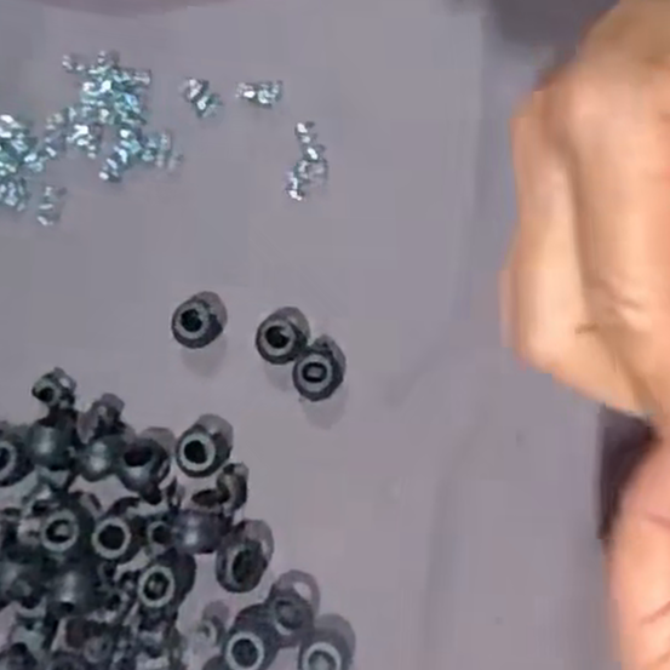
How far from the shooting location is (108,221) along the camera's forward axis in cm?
34.0

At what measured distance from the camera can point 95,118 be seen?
0.34m

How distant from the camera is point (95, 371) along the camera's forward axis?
1.091 feet

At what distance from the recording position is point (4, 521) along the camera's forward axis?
324mm

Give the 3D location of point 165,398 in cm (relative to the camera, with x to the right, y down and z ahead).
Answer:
(-5.5, 1.9, 33.1)

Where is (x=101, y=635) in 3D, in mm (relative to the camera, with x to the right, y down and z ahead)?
(-68, 87, 313)

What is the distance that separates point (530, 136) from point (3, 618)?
0.728 ft

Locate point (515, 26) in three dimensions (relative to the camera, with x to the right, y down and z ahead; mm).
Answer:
(66, -113, 335)

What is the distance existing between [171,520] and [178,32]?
17.3cm

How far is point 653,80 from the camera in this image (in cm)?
17.4

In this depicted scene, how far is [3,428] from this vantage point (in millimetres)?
331

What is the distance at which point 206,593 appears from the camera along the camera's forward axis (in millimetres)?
320

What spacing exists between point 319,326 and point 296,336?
0.01 m

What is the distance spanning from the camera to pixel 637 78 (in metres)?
0.17

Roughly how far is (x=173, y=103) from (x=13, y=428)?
121 mm

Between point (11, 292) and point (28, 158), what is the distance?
47 millimetres

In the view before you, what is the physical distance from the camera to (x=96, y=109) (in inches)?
13.50
